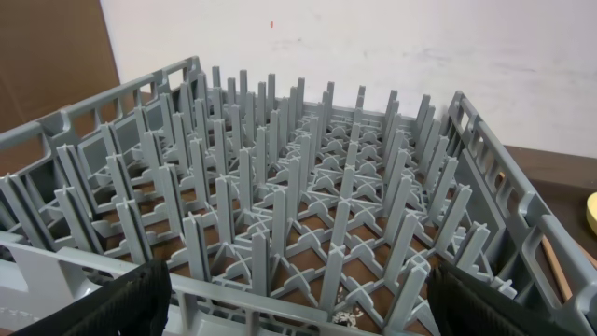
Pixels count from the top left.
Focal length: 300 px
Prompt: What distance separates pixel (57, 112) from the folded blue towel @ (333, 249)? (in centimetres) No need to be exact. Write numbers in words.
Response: Not in frame.

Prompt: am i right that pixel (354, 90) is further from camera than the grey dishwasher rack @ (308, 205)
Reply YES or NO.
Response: YES.

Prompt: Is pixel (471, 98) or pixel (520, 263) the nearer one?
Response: Pixel (520, 263).

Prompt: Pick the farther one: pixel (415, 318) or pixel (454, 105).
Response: Pixel (454, 105).

